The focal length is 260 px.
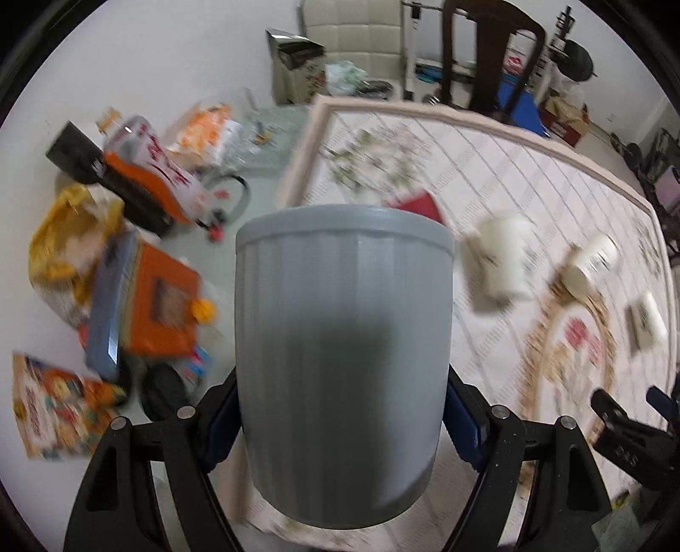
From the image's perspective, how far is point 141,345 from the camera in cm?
20.2

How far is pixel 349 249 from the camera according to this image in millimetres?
68

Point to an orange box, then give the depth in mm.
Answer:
(157, 302), 236 mm

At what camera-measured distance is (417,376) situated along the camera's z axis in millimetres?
75

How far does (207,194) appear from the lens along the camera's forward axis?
342mm

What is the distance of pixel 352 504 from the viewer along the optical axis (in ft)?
0.223

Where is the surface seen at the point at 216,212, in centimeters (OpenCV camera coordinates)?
(-18.8, -11.2, 34.6)

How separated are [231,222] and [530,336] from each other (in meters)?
0.435

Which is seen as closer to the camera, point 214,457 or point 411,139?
point 214,457

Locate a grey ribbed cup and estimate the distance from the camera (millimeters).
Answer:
[342, 340], 68 millimeters

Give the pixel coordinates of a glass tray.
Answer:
(259, 140)

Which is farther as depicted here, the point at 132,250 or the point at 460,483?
the point at 460,483

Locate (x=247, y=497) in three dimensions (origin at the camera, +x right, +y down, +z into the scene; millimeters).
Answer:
(-122, 272, 239)

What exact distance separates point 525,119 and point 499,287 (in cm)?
147.0

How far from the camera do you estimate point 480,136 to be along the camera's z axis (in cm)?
34.6

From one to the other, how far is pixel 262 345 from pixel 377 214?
51mm

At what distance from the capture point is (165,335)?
24.4cm

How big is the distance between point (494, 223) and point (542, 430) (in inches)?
9.38

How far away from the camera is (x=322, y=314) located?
0.069 metres
